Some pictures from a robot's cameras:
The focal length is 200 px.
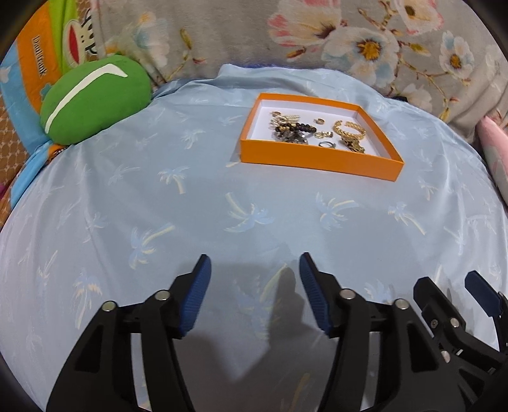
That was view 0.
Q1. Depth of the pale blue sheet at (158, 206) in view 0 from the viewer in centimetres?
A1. Around 18.0 cm

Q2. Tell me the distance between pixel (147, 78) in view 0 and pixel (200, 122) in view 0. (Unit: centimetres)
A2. Around 34.0 cm

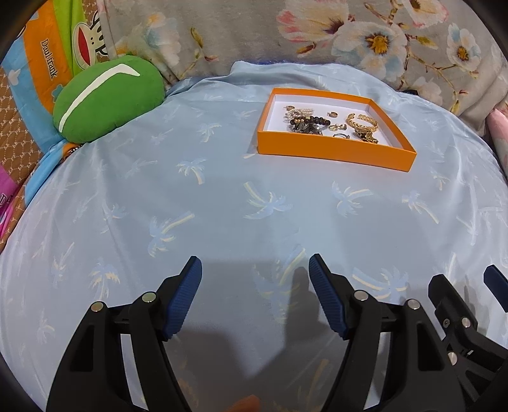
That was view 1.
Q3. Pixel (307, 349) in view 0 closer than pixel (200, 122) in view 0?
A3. Yes

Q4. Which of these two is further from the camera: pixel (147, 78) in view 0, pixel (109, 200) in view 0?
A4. Pixel (147, 78) in view 0

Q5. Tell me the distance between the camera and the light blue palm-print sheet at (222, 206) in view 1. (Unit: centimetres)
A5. Around 17.7 cm

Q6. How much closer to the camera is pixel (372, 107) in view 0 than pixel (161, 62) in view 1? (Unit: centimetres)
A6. 9.6 cm

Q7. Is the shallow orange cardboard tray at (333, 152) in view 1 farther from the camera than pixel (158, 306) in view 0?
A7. Yes

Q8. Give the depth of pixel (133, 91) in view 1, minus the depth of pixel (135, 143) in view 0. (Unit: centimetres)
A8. 10.5 cm

